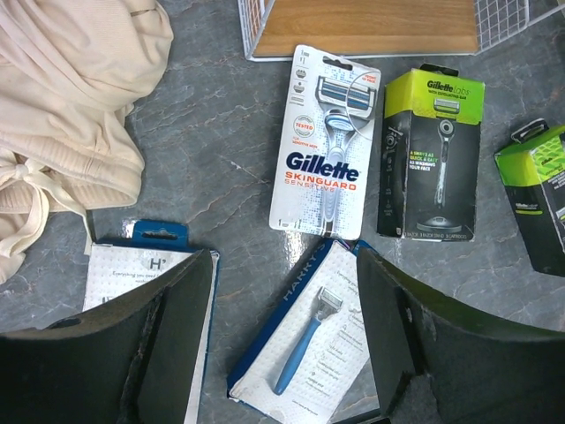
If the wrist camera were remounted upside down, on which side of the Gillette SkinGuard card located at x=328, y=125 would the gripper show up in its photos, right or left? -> right
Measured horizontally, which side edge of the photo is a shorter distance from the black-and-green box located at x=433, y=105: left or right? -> right
